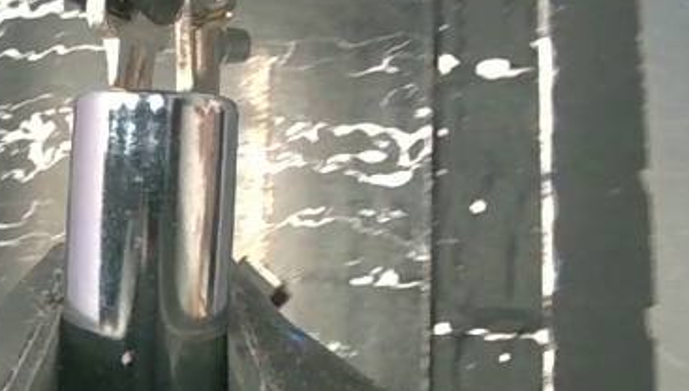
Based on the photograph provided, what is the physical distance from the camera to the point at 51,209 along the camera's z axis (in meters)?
0.55

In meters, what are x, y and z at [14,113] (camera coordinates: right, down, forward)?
(-0.243, -0.060, 0.566)

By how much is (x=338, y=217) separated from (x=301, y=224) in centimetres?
2.4

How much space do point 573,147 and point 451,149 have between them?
0.07 meters

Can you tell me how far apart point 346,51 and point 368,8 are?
34 mm

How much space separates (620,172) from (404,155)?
0.12 m

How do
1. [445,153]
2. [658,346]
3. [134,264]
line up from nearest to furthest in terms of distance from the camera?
[134,264], [658,346], [445,153]

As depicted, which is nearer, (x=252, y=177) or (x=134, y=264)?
(x=134, y=264)

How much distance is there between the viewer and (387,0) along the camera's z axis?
0.56 m

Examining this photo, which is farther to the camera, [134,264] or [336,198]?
[336,198]

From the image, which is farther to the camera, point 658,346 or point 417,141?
point 417,141

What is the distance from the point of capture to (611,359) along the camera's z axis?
19.86 inches

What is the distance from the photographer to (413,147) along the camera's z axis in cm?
54.1

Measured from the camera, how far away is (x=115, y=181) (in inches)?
3.70

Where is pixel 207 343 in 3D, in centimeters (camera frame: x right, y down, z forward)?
(-1.7, 1.9, 10.2)

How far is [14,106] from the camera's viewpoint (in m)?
0.57

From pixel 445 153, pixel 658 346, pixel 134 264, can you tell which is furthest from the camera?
pixel 445 153

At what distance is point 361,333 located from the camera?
0.52 metres

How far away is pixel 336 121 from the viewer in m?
0.55

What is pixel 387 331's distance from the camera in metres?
0.52

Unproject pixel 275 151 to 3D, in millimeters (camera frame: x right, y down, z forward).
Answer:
(-47, -30, 546)

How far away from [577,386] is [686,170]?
0.464 ft

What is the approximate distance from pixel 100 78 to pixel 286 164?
6.01 inches
